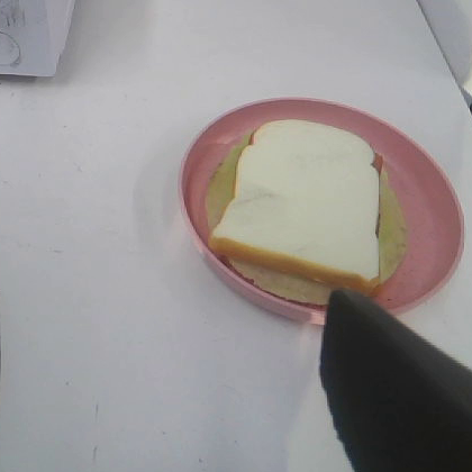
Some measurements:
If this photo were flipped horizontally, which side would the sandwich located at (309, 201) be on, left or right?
left
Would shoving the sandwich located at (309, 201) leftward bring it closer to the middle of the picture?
yes
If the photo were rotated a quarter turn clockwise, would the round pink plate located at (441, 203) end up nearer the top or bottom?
bottom
